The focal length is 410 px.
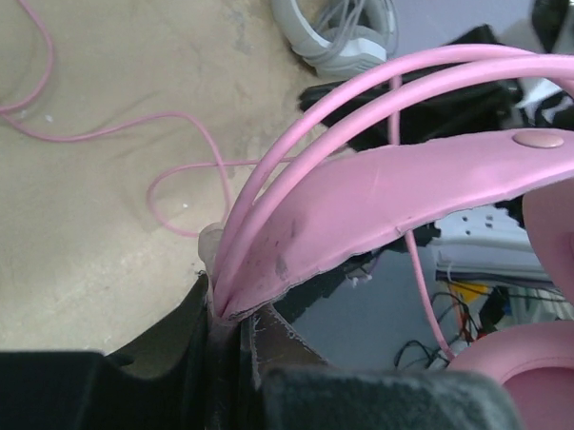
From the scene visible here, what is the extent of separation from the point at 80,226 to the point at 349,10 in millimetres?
467

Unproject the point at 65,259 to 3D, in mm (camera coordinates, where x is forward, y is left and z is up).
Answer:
(363, 206, -41)

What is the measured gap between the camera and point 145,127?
426mm

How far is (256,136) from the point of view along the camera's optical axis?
1.792 ft

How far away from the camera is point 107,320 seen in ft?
1.284

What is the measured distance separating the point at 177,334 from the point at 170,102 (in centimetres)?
40.7

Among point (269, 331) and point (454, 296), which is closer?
point (269, 331)

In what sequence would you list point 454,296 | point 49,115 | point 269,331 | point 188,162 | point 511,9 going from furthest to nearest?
point 454,296 > point 511,9 > point 188,162 > point 49,115 > point 269,331

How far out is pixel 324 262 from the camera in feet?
0.316

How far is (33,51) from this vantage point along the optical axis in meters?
0.345

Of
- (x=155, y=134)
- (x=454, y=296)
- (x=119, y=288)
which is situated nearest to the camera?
(x=119, y=288)

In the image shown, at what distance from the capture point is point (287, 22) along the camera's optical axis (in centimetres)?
55.2

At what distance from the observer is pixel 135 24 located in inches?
16.50

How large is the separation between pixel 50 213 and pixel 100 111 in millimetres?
111

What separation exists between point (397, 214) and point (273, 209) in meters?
0.032

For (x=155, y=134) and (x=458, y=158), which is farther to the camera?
(x=155, y=134)

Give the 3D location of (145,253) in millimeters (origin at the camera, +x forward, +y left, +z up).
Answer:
(423, 151, -41)

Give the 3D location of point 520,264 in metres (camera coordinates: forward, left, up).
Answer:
(0.843, -0.461, -0.099)

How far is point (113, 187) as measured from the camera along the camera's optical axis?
39.9cm

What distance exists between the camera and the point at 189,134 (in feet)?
1.534

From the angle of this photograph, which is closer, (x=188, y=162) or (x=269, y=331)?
(x=269, y=331)

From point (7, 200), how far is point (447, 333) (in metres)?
0.921
